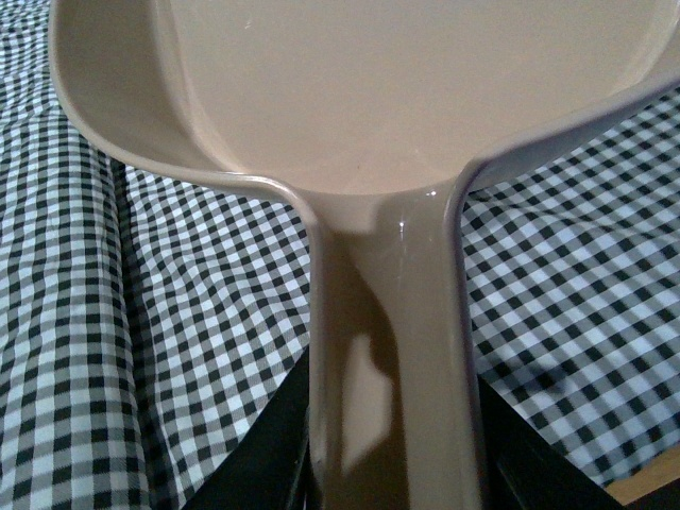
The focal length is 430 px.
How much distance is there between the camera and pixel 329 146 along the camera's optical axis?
0.543 ft

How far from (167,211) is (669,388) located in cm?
48.8

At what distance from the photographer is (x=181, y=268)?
1.406 feet

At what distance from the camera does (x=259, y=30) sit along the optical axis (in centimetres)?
18.6

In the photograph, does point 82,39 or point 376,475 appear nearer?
point 376,475

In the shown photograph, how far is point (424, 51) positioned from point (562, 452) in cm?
26.4

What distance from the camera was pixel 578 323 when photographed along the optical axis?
323 millimetres

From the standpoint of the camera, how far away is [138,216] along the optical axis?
0.493 metres

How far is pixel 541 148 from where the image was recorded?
0.280 feet

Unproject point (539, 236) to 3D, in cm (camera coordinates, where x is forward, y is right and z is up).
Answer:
(37.3, 17.7, 2.1)

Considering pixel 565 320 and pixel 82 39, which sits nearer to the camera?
pixel 82 39

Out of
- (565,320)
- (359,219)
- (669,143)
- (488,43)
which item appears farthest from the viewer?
(669,143)

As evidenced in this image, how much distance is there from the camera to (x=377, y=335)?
3.41 inches

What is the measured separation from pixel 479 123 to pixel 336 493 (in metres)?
0.129

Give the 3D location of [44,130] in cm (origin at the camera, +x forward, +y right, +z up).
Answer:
(52.0, -36.6, 16.1)

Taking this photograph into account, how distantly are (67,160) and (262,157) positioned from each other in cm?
41.9

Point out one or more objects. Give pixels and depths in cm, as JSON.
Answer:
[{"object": "dustpan", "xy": [372, 118], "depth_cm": 16.4}]

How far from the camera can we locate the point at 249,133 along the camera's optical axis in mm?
176
